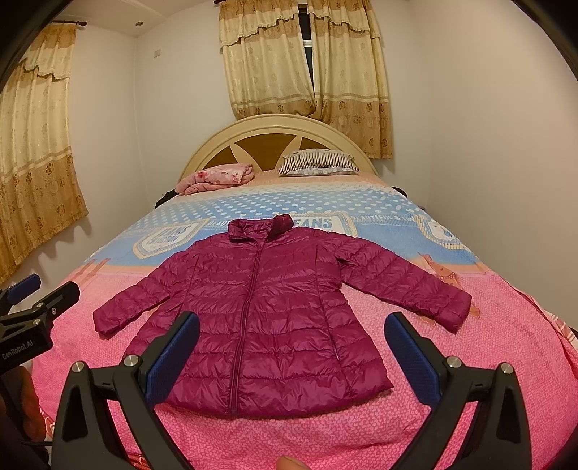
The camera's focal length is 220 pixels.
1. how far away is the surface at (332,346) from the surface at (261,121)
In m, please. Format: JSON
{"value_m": 1.85}
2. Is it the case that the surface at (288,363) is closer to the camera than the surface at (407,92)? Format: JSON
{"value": true}
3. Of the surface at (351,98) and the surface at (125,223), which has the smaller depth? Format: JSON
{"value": "surface at (351,98)"}
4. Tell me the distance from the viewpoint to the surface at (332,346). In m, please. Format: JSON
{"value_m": 0.35}
